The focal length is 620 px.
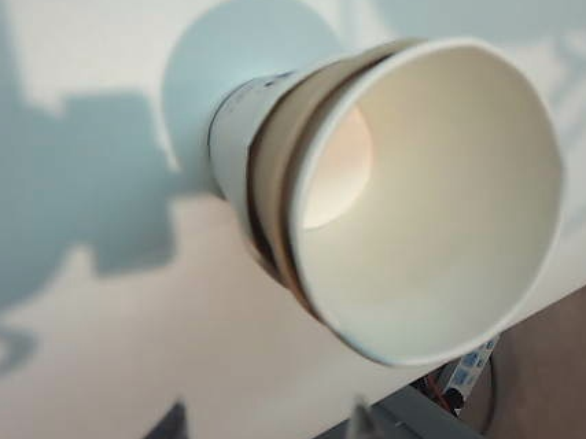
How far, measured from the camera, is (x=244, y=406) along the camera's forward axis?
27.4 centimetres

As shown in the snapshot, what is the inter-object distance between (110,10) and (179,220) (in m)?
0.080

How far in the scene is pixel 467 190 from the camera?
0.588 feet

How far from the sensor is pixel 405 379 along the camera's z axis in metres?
0.303

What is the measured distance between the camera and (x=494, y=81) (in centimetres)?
15.3

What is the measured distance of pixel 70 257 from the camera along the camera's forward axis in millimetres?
232

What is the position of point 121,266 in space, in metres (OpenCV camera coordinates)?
(-0.064, 0.018, 0.240)

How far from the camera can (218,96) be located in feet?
0.776

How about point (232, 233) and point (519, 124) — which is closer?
point (519, 124)

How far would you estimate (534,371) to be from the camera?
4.469 feet

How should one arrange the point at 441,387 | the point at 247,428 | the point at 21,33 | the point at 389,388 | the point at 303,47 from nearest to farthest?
1. the point at 21,33
2. the point at 303,47
3. the point at 247,428
4. the point at 389,388
5. the point at 441,387

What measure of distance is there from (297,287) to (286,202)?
0.019m

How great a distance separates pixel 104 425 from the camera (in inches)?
9.97

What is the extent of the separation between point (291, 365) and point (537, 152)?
15.8cm

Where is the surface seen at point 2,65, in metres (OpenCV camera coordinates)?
(-0.095, -0.051, 0.209)

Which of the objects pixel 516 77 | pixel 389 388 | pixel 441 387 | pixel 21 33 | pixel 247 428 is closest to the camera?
pixel 516 77

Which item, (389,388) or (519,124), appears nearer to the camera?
(519,124)

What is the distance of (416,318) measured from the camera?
16.0 cm

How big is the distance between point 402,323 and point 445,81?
6.6 cm

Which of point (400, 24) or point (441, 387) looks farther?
point (441, 387)

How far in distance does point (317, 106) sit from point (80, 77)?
12.0 cm

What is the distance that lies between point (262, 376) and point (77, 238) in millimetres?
98

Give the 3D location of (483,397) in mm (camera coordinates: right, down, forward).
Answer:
(404, 375, 1326)
